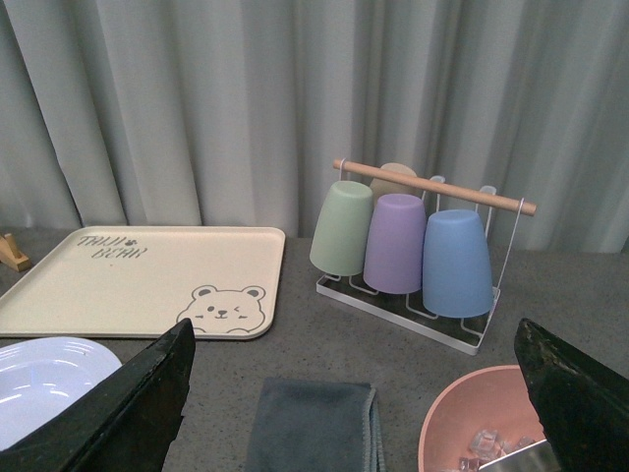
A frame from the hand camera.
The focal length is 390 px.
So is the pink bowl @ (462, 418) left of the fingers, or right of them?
right

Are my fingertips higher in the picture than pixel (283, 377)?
yes

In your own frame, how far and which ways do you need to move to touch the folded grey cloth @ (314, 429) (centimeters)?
1 centimeter left, 27 centimeters down and 16 centimeters forward

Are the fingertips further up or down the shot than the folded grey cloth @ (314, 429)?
up

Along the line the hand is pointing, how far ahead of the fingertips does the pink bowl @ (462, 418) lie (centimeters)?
12 centimeters

